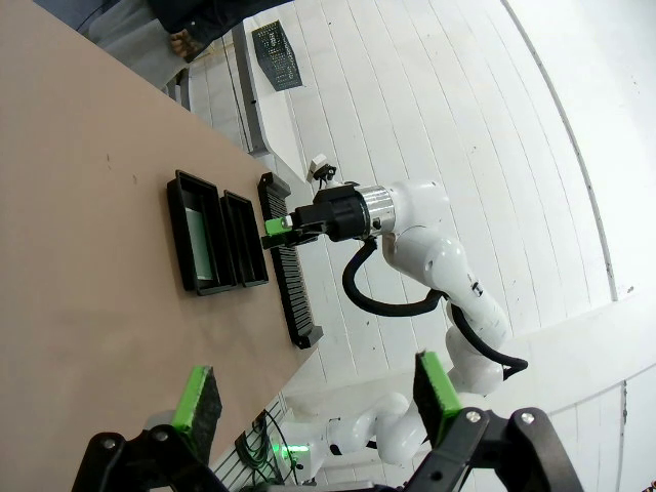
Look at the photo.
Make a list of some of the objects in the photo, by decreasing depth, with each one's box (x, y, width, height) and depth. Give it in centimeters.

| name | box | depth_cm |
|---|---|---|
| black perforated basket | [252, 20, 50, 71] | 138.1 |
| black slotted rack | [258, 172, 65, 176] | 101.9 |
| black plastic tray | [221, 191, 48, 96] | 75.3 |
| black plastic tray | [167, 170, 70, 125] | 58.5 |

